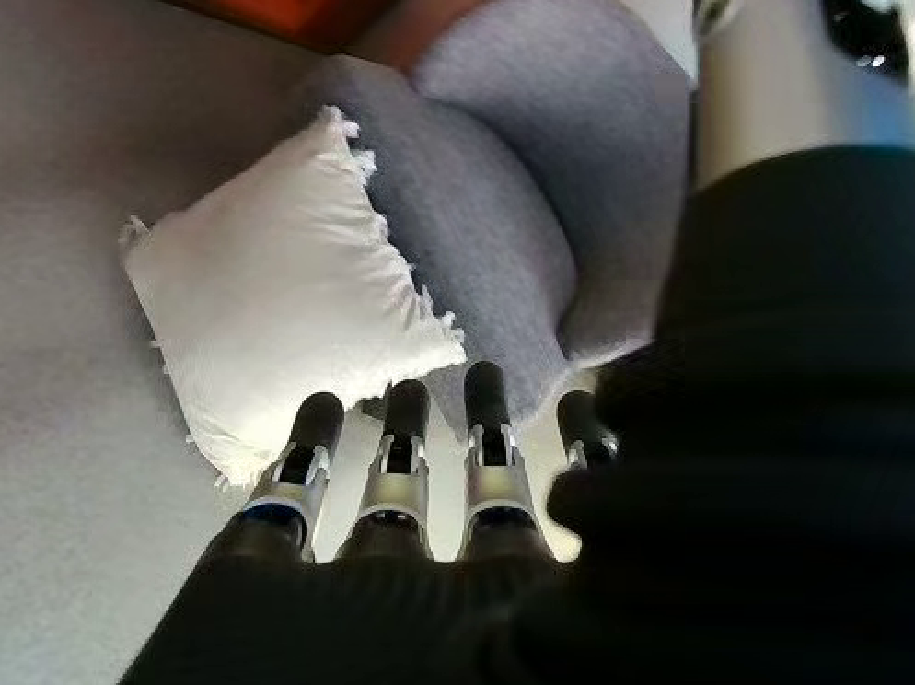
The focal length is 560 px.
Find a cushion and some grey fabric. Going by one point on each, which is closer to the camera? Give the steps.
Cushion: pixel (278, 297), depth ~ 69.9 cm
Grey fabric: pixel (472, 221), depth ~ 85.6 cm
Compare the depths: 69.9 < 85.6
Closer to the camera: cushion
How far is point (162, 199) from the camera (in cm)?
91.0
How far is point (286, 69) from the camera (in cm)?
136.9
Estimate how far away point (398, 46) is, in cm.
157.8
